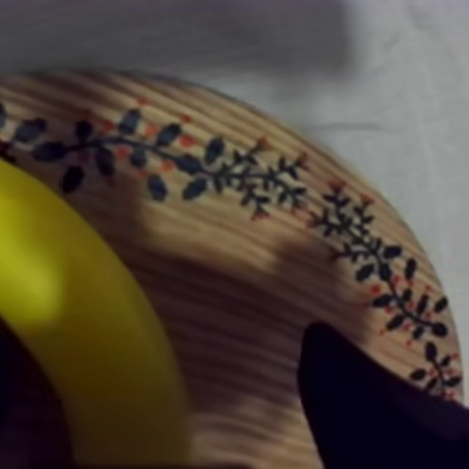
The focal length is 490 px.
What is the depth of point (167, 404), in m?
0.106
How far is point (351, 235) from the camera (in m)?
0.143
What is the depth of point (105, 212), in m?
0.128
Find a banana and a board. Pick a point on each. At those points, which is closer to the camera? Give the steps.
Banana: at (43, 275), depth ≈ 9.4 cm
Board: at (241, 286), depth ≈ 14.0 cm
Compare the depths: 9.4 < 14.0
Closer: banana
